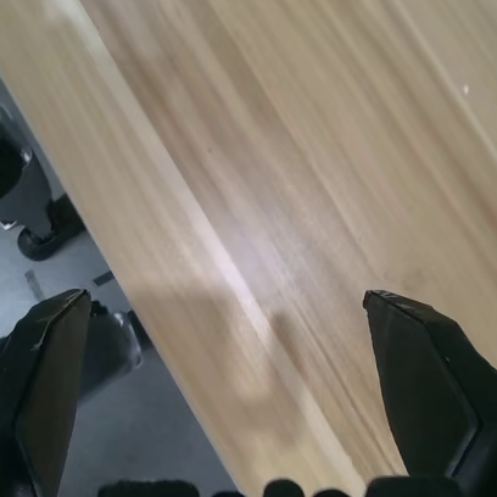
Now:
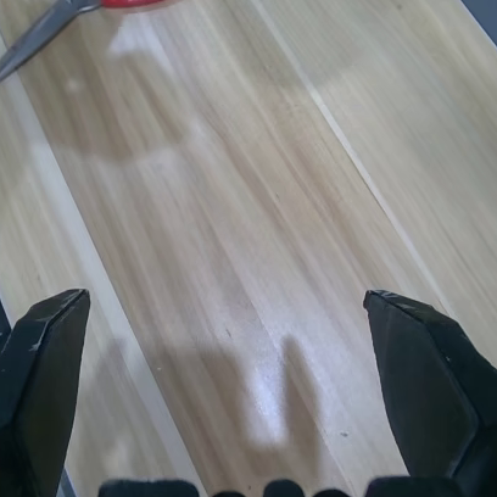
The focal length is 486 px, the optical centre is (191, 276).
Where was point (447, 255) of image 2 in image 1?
out of view
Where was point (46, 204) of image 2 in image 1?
out of view
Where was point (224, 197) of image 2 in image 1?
out of view
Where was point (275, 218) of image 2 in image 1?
out of view
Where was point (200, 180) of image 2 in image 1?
out of view
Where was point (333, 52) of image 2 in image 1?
out of view
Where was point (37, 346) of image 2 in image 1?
on the gripper
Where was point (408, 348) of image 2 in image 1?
on the gripper
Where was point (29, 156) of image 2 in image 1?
out of view
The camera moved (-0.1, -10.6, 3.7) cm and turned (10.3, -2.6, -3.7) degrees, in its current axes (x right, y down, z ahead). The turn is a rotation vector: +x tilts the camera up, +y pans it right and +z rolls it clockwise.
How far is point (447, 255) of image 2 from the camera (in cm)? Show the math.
In image 1: out of view, so can't triangulate
Depth ≈ 23.0 cm
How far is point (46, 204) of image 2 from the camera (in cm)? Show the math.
In image 1: out of view, so can't triangulate
Depth ≈ 24.7 cm
